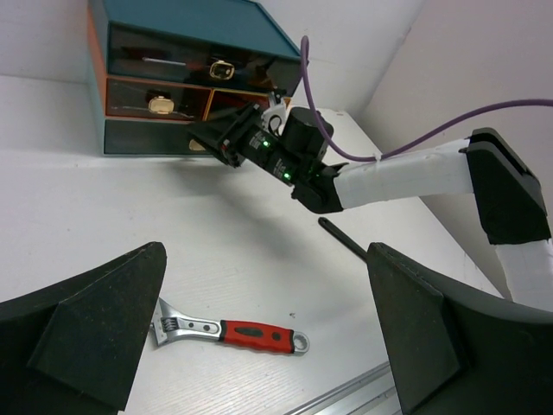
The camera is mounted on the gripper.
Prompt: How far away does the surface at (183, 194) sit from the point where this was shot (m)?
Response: 0.587 m, roughly.

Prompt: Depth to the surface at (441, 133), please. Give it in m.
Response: It's roughly 0.898 m from the lens.

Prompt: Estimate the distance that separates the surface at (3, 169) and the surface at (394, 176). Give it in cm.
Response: Roughly 55.3 cm.

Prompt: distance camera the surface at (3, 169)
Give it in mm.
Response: It's about 487 mm away.

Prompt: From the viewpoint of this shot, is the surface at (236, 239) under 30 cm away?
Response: nope

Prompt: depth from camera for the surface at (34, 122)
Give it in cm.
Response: Depth: 56.5 cm.

